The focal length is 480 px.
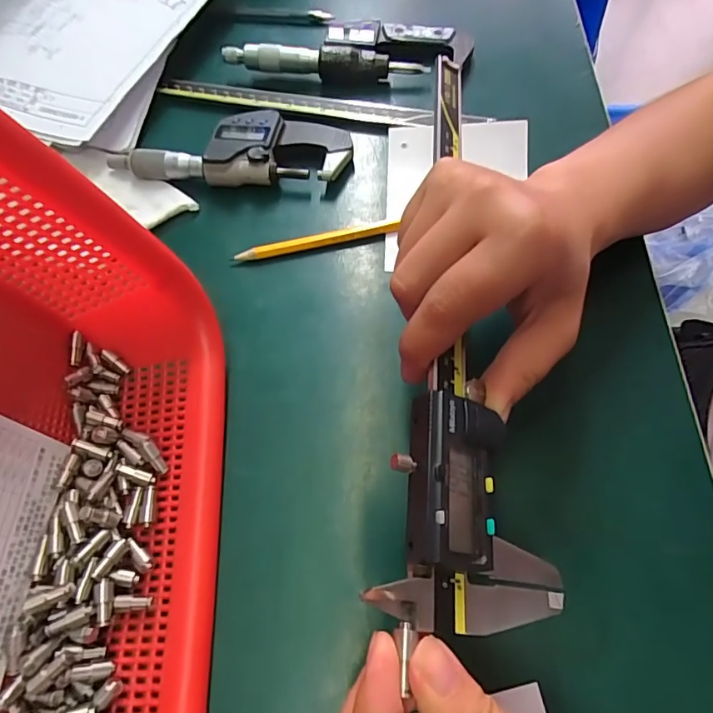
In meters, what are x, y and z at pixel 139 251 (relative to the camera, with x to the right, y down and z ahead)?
(-0.100, -0.048, 0.219)

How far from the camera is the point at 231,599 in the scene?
215 mm

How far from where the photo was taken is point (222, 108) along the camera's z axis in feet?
1.148

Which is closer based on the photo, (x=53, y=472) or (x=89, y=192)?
(x=89, y=192)

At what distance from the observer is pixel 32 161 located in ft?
0.566

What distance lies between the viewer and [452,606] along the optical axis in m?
0.153

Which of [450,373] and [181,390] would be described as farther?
[181,390]

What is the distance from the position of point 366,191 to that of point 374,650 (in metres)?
0.263

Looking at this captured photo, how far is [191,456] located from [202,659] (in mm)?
87

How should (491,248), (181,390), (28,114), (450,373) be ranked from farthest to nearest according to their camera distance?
(28,114)
(181,390)
(450,373)
(491,248)

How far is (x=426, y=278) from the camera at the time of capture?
179mm

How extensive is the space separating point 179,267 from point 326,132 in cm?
16.4

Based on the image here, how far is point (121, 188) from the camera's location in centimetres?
31.9

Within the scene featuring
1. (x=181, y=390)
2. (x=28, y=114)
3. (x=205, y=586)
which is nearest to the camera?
(x=205, y=586)

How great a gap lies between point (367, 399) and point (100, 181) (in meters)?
0.240

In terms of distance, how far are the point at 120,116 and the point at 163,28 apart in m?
0.091

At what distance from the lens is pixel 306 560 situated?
0.223 meters

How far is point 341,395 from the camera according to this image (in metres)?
0.257

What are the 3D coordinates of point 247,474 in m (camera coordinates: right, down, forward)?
(-0.054, 0.059, 0.237)

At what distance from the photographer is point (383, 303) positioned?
278mm

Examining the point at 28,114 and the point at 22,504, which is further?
the point at 28,114

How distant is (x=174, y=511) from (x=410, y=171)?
262mm

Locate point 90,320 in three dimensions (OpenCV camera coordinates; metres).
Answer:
(-0.138, -0.019, 0.248)
